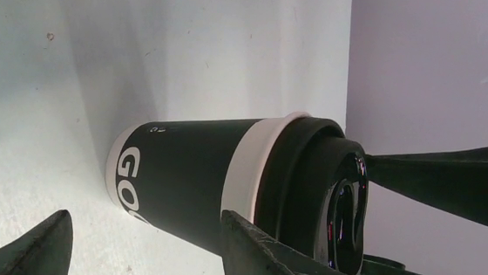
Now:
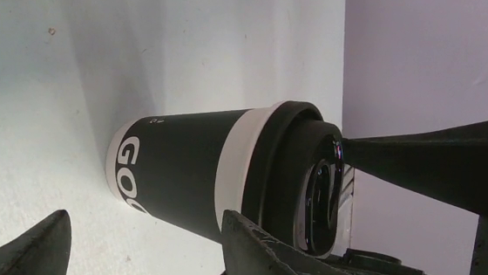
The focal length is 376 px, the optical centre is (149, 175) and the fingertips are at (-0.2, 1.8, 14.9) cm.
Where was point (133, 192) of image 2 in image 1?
[135, 205]
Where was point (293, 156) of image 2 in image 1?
[312, 175]
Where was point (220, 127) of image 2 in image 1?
[228, 137]
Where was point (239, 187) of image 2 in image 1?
[250, 201]
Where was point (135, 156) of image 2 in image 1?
[136, 168]
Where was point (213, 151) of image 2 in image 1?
[221, 162]
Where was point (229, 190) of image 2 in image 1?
[238, 203]
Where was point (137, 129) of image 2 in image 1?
[137, 138]
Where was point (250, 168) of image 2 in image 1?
[262, 182]
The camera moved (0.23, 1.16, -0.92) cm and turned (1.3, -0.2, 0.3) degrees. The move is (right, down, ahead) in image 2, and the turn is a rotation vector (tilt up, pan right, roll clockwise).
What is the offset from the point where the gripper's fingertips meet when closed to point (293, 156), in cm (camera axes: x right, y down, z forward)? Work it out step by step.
Match in image 1: (312, 175)
Lens distortion: small
With the camera's turn undone = (312, 175) rotated by (-1.3, 0.2, -0.3) degrees = (314, 183)
Parallax in y = 183 - 156 = 27 px
Pixels from centre = 183 - 175 = 8 px
Depth = (focal length × move down - pixels from centre × move ahead) / parallax = (376 × 1.16 - 8 × (-0.92)) / 27 = (436.16 - (-7.36)) / 27 = 443.52 / 27 = 16.4 cm
Right of the camera = (x - centre x) × depth / focal length = (293 - 149) × 16.4 / 376 = 6.3 cm
Down from the camera = (y - centre y) × depth / focal length = (156 - 175) × 16.4 / 376 = -0.8 cm
From the fingertips = (right, down, depth) - fingertips = (6.3, -0.8, 16.4) - (-0.2, 1.8, 14.9) = (6.5, -2.6, 1.5) cm
Between the fingers? no
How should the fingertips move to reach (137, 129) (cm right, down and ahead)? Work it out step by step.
Match in image 1: (137, 138)
Lens distortion: small
With the camera's turn undone = (137, 138) rotated by (-1.3, 0.2, -0.3) degrees = (138, 147)
Parallax in y = 147 - 129 = 18 px
Pixels from centre = 147 - 175 = -28 px
Depth = (focal length × move down - pixels from centre × move ahead) / parallax = (376 × 1.16 - (-28) × (-0.92)) / 18 = (436.16 - 25.76) / 18 = 410.4 / 18 = 22.8 cm
Right of the camera = (x - centre x) × depth / focal length = (137 - 149) × 22.8 / 376 = -0.7 cm
Down from the camera = (y - centre y) × depth / focal length = (129 - 175) × 22.8 / 376 = -2.8 cm
From the fingertips = (right, down, depth) - fingertips = (-0.7, -2.8, 22.8) - (-0.2, 1.8, 14.9) = (-0.5, -4.6, 7.9) cm
Between the fingers? no
